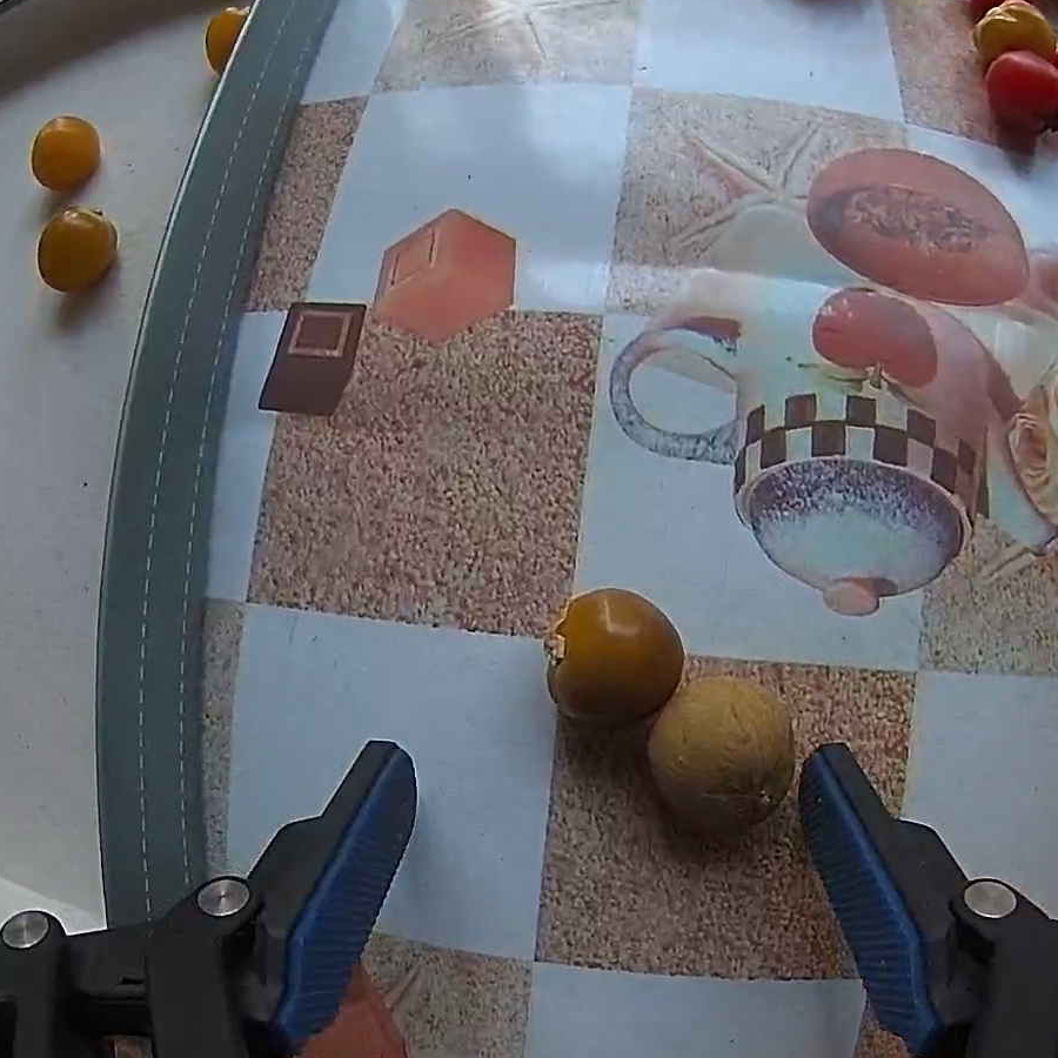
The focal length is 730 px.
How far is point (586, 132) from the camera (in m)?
0.144
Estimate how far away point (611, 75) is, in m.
0.146
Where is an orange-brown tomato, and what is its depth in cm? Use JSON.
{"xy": [616, 653], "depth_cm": 11.3}
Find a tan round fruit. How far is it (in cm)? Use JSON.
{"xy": [722, 756], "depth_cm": 10.6}
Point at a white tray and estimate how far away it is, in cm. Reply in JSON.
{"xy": [175, 420], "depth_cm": 11.9}
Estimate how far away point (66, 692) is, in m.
0.130
